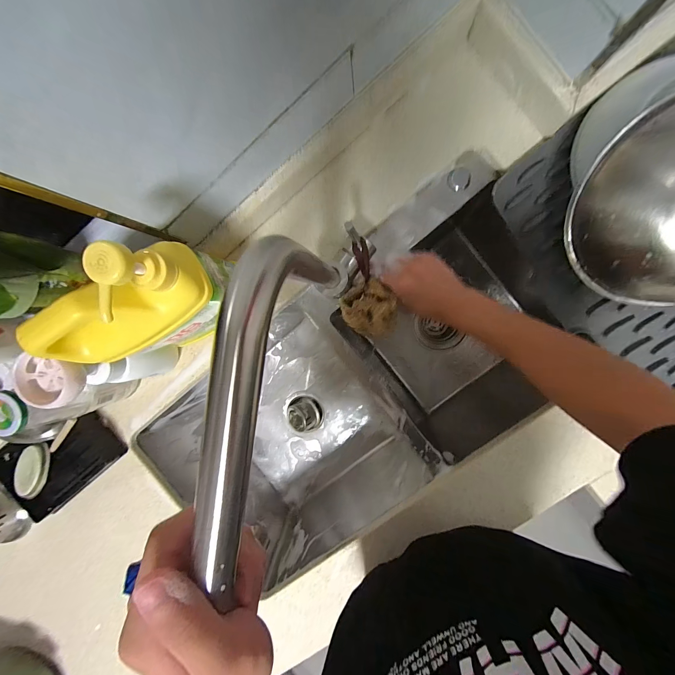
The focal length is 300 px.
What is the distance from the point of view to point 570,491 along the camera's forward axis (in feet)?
1.412

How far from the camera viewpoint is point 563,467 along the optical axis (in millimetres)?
427

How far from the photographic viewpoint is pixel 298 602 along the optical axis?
1.609ft

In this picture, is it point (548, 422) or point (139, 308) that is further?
point (548, 422)

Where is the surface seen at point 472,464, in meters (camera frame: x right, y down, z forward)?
(0.201, 0.189, 0.439)

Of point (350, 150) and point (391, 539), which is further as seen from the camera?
point (391, 539)

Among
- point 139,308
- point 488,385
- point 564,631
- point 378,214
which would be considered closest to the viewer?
point 564,631

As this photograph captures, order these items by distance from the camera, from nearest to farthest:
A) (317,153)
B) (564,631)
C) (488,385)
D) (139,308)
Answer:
(564,631)
(139,308)
(317,153)
(488,385)

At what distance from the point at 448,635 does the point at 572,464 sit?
0.326 metres

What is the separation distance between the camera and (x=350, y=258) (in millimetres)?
388

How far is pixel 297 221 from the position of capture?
0.427 metres

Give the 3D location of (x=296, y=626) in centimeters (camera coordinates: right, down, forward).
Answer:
(-6.7, 47.7, 48.8)

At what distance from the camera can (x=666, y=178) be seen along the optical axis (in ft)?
0.903

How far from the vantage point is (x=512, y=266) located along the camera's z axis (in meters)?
0.574

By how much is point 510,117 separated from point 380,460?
643mm

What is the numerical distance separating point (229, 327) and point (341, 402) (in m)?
0.566

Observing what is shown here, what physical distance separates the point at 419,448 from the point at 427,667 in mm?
263

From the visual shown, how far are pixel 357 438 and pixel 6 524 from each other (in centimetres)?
62.8

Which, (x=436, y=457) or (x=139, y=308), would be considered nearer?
(x=139, y=308)

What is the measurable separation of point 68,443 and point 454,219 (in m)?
0.782

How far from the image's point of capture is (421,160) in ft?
1.337

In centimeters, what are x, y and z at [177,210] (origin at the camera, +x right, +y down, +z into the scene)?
(-16.9, -13.4, 31.1)

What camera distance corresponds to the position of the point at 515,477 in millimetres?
435
